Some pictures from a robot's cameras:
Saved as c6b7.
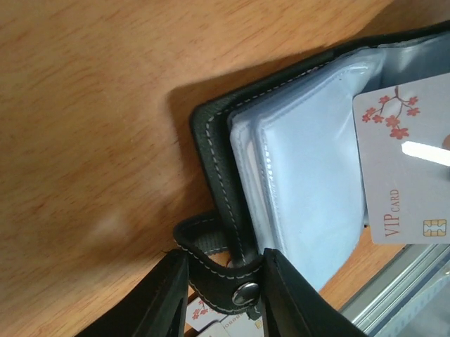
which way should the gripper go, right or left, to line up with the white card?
right
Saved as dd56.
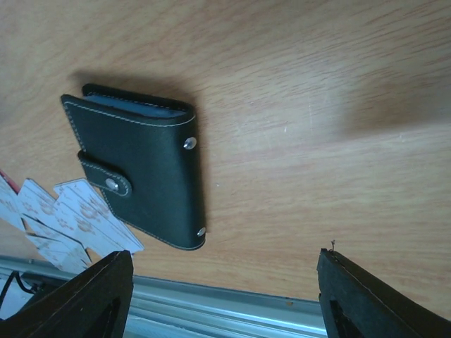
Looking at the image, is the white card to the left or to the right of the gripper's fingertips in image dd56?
left
